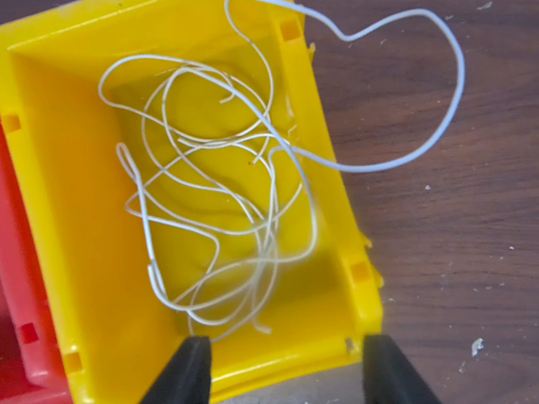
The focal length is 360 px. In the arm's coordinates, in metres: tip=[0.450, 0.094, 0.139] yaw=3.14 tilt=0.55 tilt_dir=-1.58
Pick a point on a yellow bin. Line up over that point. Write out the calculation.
Yellow bin: at (48, 54)
Spot straight below the gripper: (272, 264)
Gap right in the image: about -0.096 m
Gap up in the image: about 0.094 m
Image right, in the arm's axes = (cos(yaw), sin(yaw)) = (cos(3.14), sin(3.14)) = (-1.000, 0.002)
Image up, in the arm's axes = (-sin(yaw), cos(yaw)) = (-0.002, -1.000)
Move = gap right * image right + gap up * image up = -0.096 * (-1.000, 0.002) + 0.094 * (-0.002, -1.000) = (0.096, -0.094) m
Target = tip + move = (0.450, 0.094) + (0.096, -0.094) = (0.546, 0.000) m
Length of the move = sqrt(0.096^2 + (-0.094)^2) = 0.134 m
Lined up before moving (within 0.02 m)? 0.134 >= 0.02, so no
